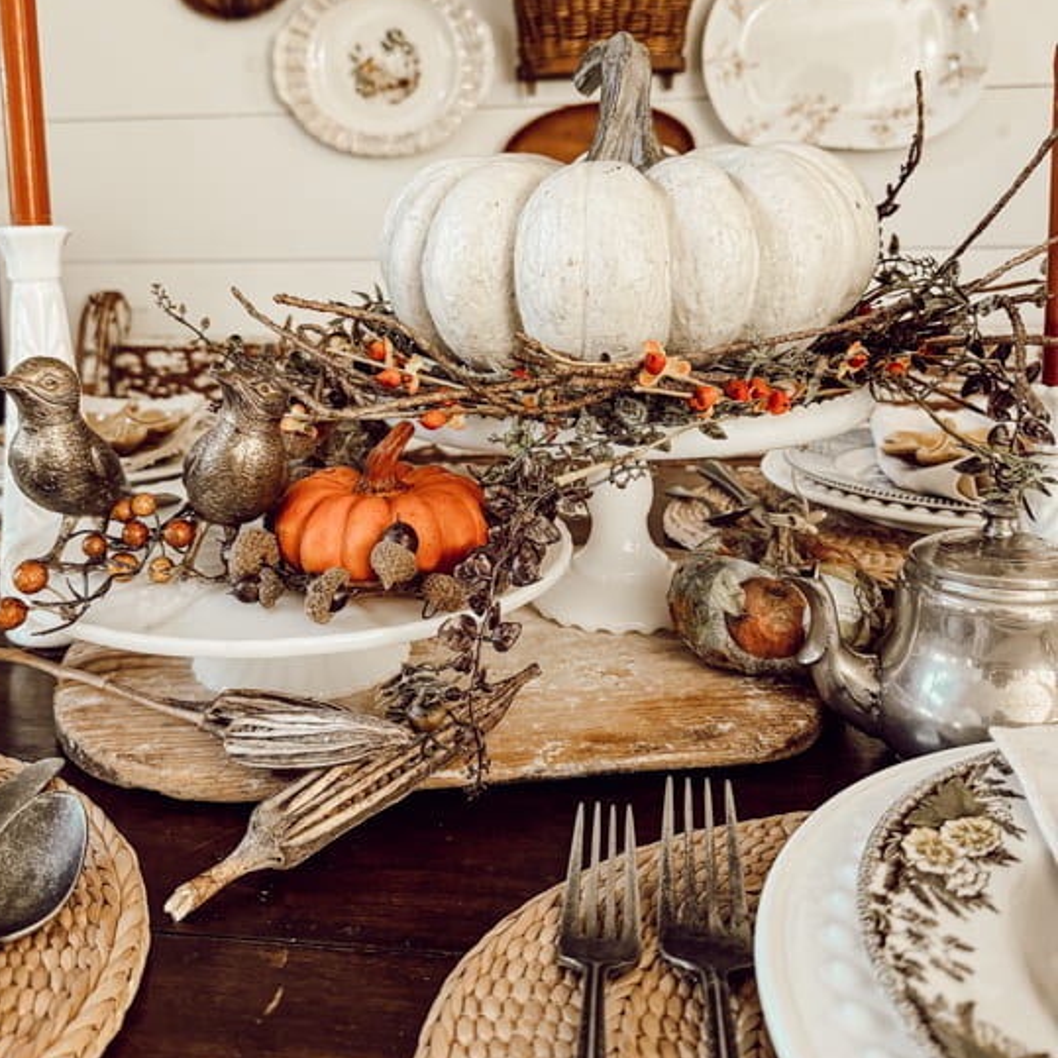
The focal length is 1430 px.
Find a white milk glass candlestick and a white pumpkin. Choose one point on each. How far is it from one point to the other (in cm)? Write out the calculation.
White milk glass candlestick: at (26, 342), depth ≈ 78.2 cm
White pumpkin: at (625, 238), depth ≈ 74.2 cm
Gap across the image ≈ 32.7 cm
Depth gap = 78.2 - 74.2 = 4.0 cm
Straight-line distance = sqrt(gap across the image^2 + depth gap^2) = sqrt(32.7^2 + 4.0^2) = 32.9 cm
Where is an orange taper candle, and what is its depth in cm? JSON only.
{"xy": [14, 20], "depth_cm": 76.4}
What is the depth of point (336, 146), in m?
1.993
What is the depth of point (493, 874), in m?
0.592
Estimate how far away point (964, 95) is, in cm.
182.8
